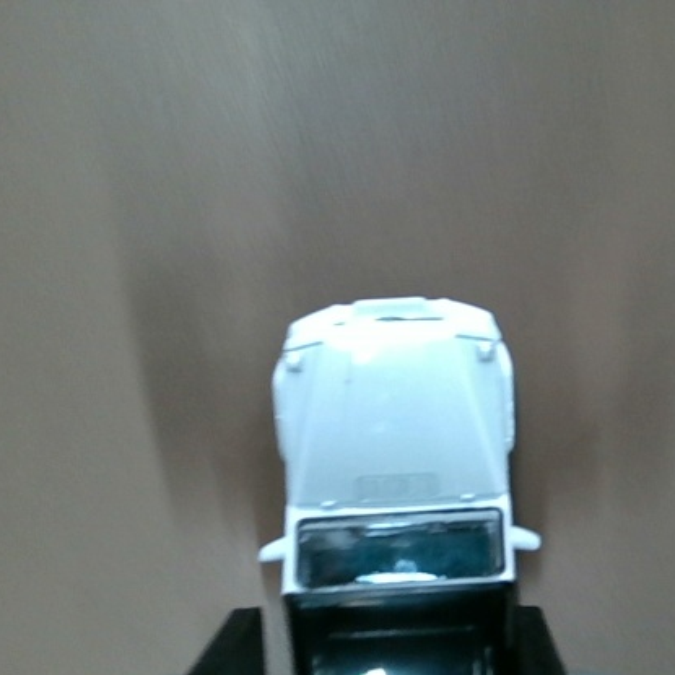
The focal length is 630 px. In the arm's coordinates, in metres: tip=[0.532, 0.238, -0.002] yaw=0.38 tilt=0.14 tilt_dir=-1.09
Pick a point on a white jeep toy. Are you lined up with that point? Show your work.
White jeep toy: at (396, 448)
Where the gripper would land: (388, 635)
Error right in the picture ≈ 0.004 m
Error up in the picture ≈ 0.060 m
Picture right, in the arm's axes = (cos(yaw), sin(yaw)) = (cos(0.38), sin(0.38)) = (0.929, 0.371)
Picture up, in the arm's axes = (-sin(yaw), cos(yaw)) = (-0.371, 0.929)
Move = error right · picture right + error up · picture up = 0.004 · (0.929, 0.371) + 0.060 · (-0.371, 0.929) = (-0.019, 0.057) m
New position = tip + move = (0.532, 0.238) + (-0.019, 0.057) = (0.513, 0.295) m
Distance to move = √((-0.019)² + 0.057²) = 0.060 m
Lined up (within 0.02 m)? 0.060 ≥ 0.02, so no
